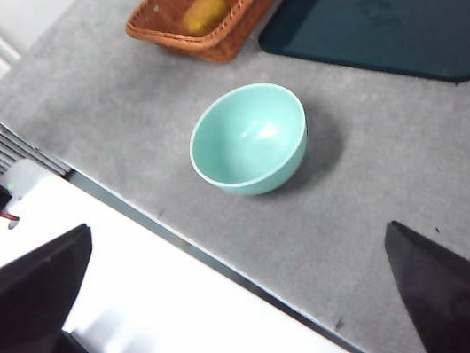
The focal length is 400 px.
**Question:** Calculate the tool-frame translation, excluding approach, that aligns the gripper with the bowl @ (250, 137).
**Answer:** right by 1.3 cm, then down by 8.4 cm

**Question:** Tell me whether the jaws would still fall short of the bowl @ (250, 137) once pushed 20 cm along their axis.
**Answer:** yes

